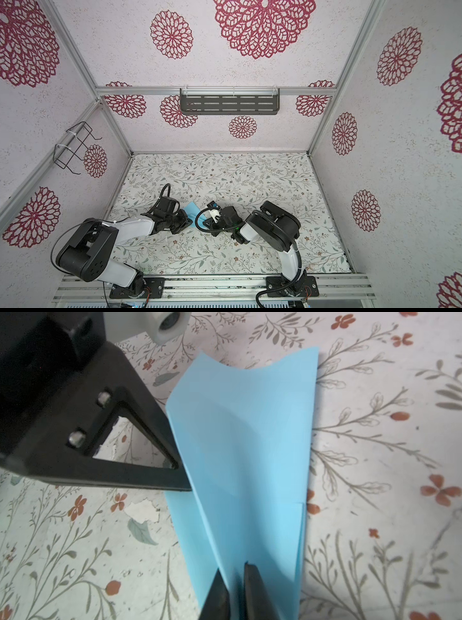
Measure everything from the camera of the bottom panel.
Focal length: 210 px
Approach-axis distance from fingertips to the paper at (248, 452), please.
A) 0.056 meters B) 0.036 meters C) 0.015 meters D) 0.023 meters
A
